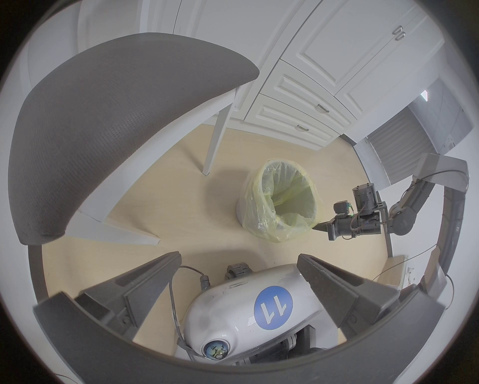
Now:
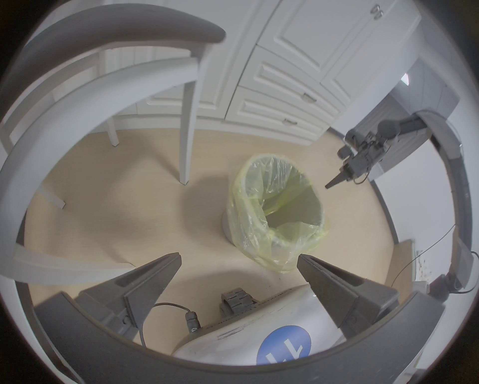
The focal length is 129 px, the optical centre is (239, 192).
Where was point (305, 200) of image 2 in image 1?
[303, 198]
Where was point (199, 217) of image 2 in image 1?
[217, 203]
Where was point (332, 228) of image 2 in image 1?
hidden
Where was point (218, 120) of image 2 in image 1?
[237, 120]
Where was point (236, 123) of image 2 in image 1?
[254, 125]
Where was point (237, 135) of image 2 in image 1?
[253, 135]
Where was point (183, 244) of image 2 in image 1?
[202, 223]
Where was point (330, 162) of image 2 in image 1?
[336, 167]
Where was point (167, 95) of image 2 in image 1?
hidden
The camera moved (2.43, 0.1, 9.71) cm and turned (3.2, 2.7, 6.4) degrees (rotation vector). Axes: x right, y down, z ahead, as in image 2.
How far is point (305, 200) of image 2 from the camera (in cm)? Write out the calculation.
Same point in image 1: (303, 198)
Lens distortion: too large to triangulate
Depth: about 32.4 cm
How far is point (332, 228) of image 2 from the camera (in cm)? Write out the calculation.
Same point in image 1: hidden, so can't triangulate
Depth: about 65.0 cm
